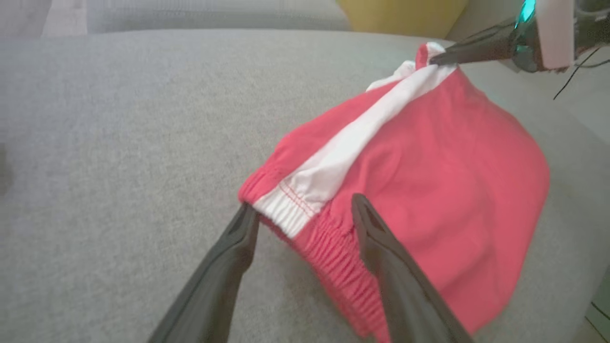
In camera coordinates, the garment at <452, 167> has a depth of 162 millimeters.
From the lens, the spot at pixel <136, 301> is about 105 millimeters away.
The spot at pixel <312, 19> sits 528 millimeters from the camera.
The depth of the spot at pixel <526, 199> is 162 millimeters.
